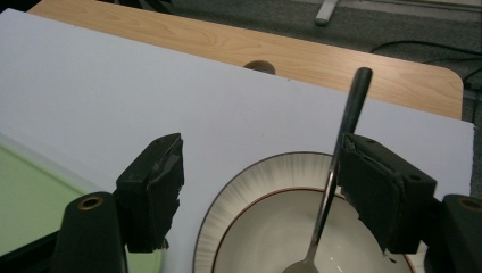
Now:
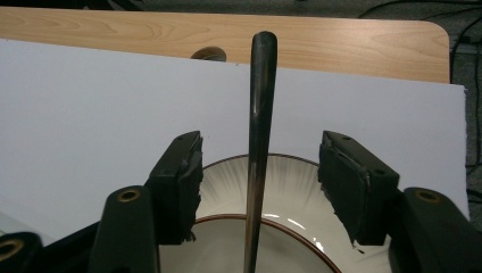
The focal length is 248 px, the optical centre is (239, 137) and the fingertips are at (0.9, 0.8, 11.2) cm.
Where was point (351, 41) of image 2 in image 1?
[383, 75]
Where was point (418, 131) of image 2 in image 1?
[435, 153]
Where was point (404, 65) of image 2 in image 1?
[425, 101]
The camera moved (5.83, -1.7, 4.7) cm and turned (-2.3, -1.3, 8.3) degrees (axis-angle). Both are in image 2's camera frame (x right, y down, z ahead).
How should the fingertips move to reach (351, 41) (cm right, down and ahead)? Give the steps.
In image 1: (383, 75)
Lens distortion: small
Without the rotation = (383, 75) rotated by (2.3, 1.3, -8.3) degrees = (381, 42)
Disparity in x = 381 - 351 = 30 px
Pixels from centre = 381 - 239 = 142 px
Depth = (focal length * move right - pixels from centre * move ahead) / disparity = (248 * 5.83 - 142 * 4.7) / 30 = (1445.84 - 667.4) / 30 = 778.44 / 30 = 25.9 cm
Right of the camera = (x - centre x) * depth / focal length = (351 - 239) * 25.9 / 248 = 11.7 cm
Down from the camera = (y - centre y) * depth / focal length = (41 - 137) * 25.9 / 248 = -10.0 cm
Offset = (right, down, depth) - fingertips = (11.7, -10.0, 25.9) - (0.9, 0.8, 11.2) = (10.8, -10.8, 14.7) cm
Would the fingertips close on that exact spot? no
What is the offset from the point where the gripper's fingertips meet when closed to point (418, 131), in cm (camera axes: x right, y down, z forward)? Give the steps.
In image 1: (435, 153)
Lens distortion: small
Without the rotation = (435, 153) rotated by (2.3, 1.3, -8.3) degrees = (444, 114)
Disparity in x = 444 - 418 = 26 px
Pixels from centre = 444 - 239 = 205 px
Depth = (focal length * move right - pixels from centre * move ahead) / disparity = (248 * 5.83 - 205 * 4.7) / 26 = (1445.84 - 963.5) / 26 = 482.34 / 26 = 18.6 cm
Right of the camera ~ 13.6 cm
Down from the camera ~ -0.4 cm
Offset = (right, down, depth) - fingertips = (13.6, -0.4, 18.6) - (0.9, 0.8, 11.2) = (12.7, -1.2, 7.4) cm
Would the fingertips close on that exact spot? no
